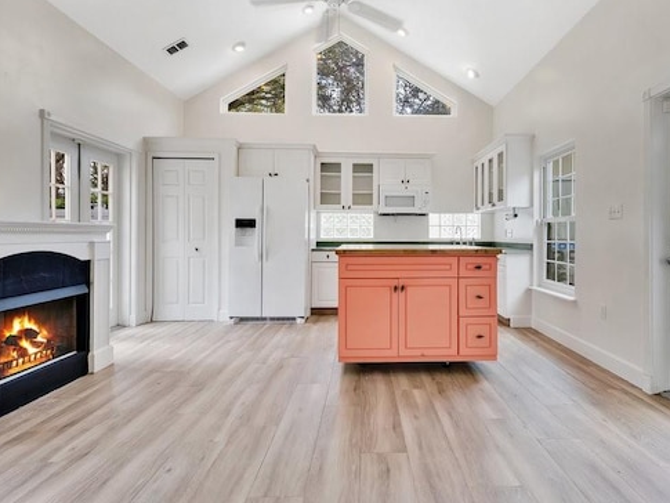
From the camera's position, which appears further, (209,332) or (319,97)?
(319,97)

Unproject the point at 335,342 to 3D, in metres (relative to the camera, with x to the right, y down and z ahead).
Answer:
(0.02, 0.89, 3.88)

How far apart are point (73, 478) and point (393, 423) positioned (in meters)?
1.45

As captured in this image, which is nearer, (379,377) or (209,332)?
(379,377)

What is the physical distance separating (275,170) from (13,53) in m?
2.63

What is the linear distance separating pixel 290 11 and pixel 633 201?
14.0 ft

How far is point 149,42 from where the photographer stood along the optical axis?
4201 millimetres

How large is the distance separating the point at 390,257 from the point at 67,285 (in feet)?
7.54

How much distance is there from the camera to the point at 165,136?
16.8 feet

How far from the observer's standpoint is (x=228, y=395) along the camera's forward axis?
262 centimetres

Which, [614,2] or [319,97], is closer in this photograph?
[614,2]

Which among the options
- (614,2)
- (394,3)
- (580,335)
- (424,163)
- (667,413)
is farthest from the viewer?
(424,163)

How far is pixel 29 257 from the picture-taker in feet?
8.66

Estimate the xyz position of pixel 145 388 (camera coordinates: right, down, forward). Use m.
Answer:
(-1.25, 0.92, 2.78)

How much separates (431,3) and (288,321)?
3932 millimetres

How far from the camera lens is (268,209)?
15.4 feet

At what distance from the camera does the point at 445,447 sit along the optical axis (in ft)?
6.09

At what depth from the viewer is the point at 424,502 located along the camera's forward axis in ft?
4.86

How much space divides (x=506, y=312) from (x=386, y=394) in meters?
2.44

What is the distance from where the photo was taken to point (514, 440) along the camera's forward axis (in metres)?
1.89

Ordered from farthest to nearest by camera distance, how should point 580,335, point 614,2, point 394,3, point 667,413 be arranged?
point 394,3 > point 580,335 > point 614,2 > point 667,413

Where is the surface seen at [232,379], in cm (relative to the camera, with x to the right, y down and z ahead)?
(-72, 92, 292)

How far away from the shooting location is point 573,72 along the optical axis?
3.14 meters
